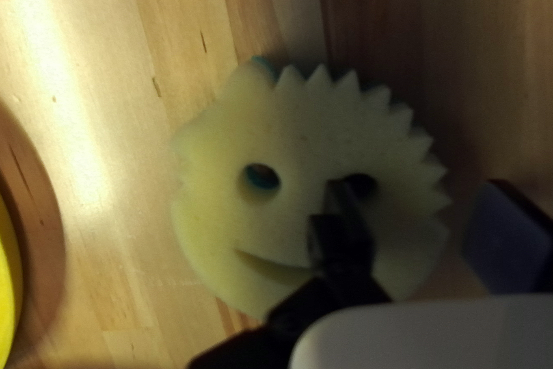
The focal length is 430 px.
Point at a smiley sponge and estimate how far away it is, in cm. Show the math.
Position in the image: (293, 131)
Edge pixels: (175, 200), (441, 165)
Size in the image = sqrt((441 - 175)**2 + (200 - 165)**2) = 268 px
True size ~ 9.3 cm
Distance from the camera = focal length * true size / size in the image = 430 * 9.3 / 268 = 14.9 cm
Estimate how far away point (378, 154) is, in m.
0.14
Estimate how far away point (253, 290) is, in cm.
16.8
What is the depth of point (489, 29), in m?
0.15
